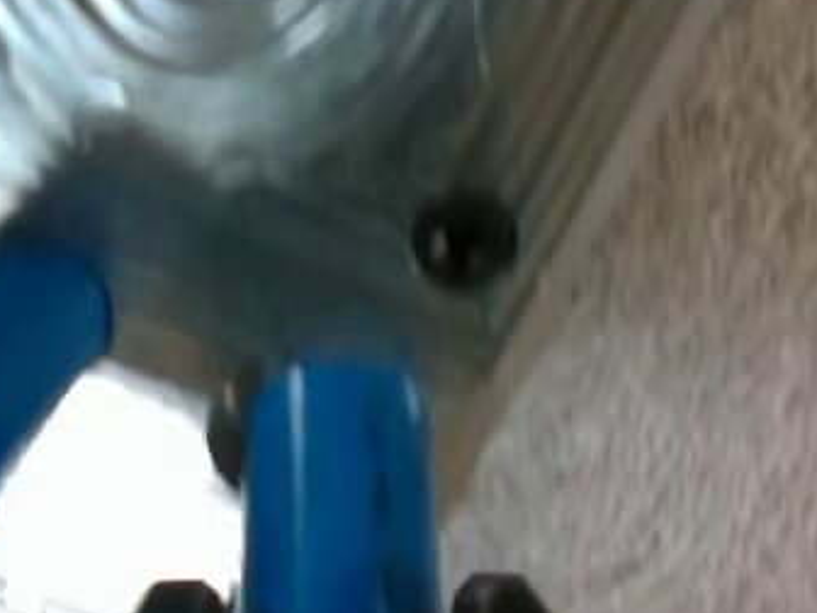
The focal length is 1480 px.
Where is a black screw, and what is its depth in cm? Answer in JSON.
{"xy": [465, 239], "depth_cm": 14.7}
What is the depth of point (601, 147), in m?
0.145
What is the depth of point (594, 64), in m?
0.143
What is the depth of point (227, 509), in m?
0.156
